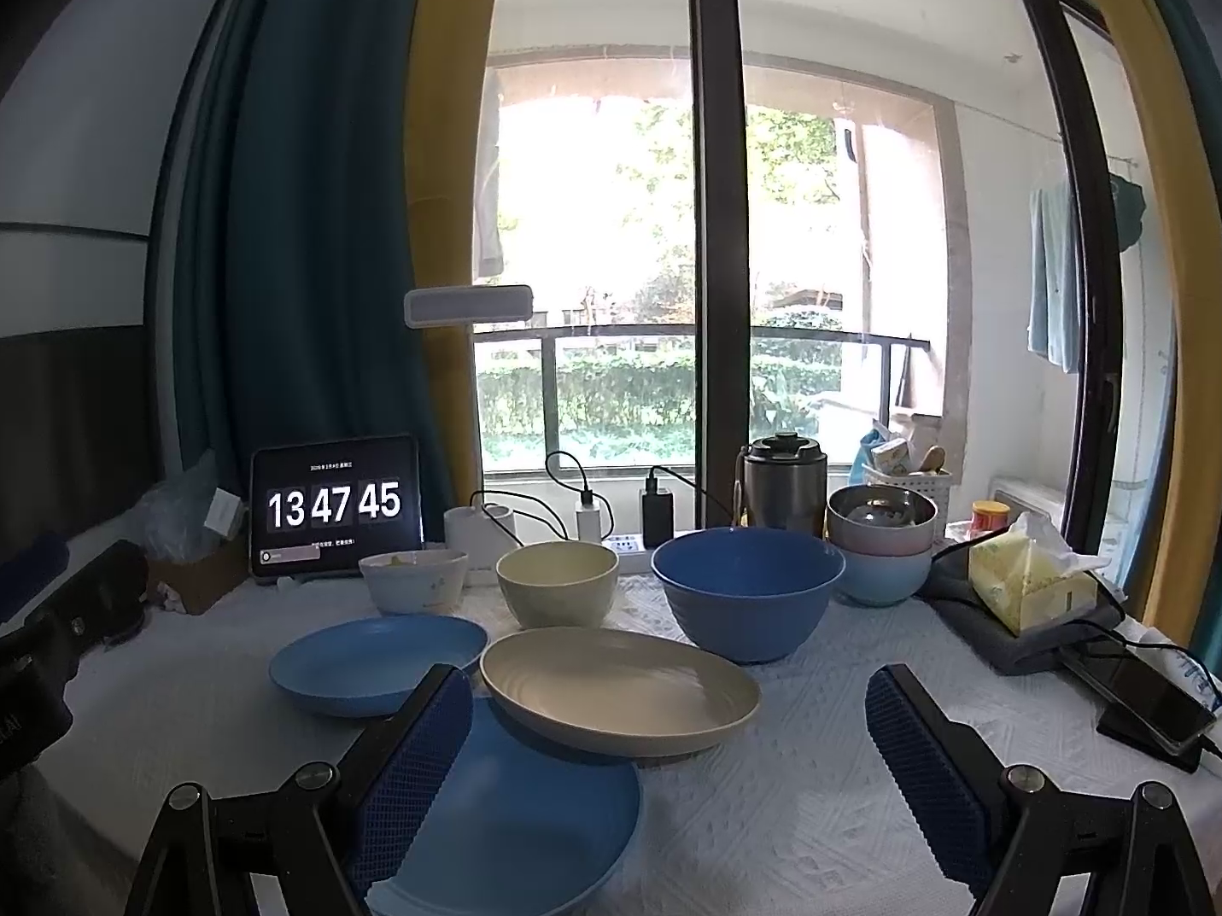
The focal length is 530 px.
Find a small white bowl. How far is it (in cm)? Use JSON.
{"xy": [406, 579], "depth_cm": 45.2}
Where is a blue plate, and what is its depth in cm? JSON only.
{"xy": [529, 825], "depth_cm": 25.6}
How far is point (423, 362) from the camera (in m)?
0.598
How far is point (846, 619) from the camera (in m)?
0.500
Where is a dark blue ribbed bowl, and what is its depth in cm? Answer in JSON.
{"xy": [748, 621], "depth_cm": 38.3}
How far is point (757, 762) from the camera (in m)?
0.315
